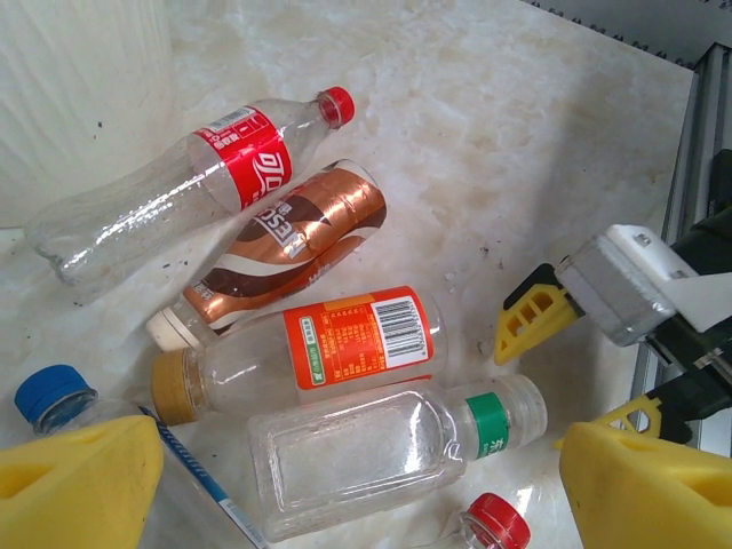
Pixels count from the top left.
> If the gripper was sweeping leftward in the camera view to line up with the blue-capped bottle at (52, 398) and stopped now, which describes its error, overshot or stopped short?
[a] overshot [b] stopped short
[b] stopped short
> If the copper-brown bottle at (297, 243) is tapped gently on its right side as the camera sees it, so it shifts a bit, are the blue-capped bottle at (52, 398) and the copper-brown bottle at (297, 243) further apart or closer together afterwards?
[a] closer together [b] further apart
[a] closer together
